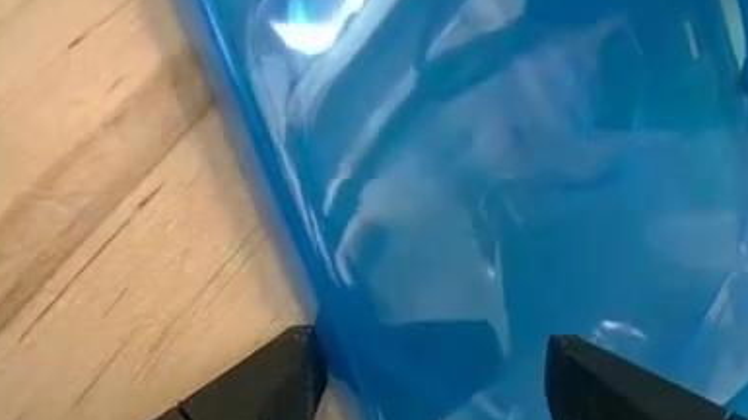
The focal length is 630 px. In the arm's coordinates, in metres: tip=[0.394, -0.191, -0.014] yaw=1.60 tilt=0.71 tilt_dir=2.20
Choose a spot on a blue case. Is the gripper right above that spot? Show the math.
Blue case: pixel (492, 67)
Where the gripper would land: (421, 361)
Offset right in the picture ≈ 0.013 m
Offset up in the picture ≈ 0.055 m
Picture right, in the arm's axes = (cos(yaw), sin(yaw)) = (cos(1.60), sin(1.60)) = (-0.029, 1.000)
Picture up, in the arm's axes = (-sin(yaw), cos(yaw)) = (-1.000, -0.029)
Move = offset right * picture right + offset up * picture up = 0.013 * (-0.029, 1.000) + 0.055 * (-1.000, -0.029) = (-0.055, 0.011) m
Goal = tip + move = (0.394, -0.191) + (-0.055, 0.011) = (0.339, -0.180) m
Length of the move = sqrt((-0.055)^2 + 0.011^2) = 0.056 m
Lined up (within 0.02 m)? 0.056 >= 0.02, so no
